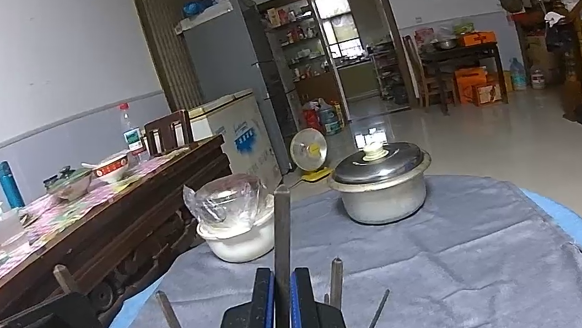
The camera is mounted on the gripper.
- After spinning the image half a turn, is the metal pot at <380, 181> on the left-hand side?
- Yes
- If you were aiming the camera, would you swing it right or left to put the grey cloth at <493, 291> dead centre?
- Right
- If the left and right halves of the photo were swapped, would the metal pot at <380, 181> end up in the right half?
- No
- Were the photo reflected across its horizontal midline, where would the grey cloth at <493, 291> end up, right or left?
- Right
